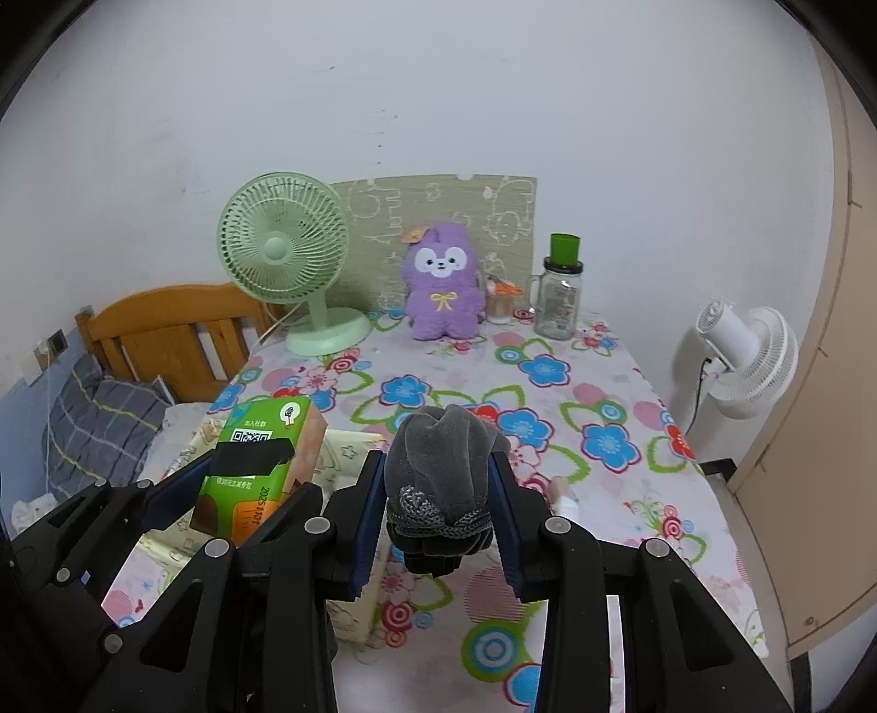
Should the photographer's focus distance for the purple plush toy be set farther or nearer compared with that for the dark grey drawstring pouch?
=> farther
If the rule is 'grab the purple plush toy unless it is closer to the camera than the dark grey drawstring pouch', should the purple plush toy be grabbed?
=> yes
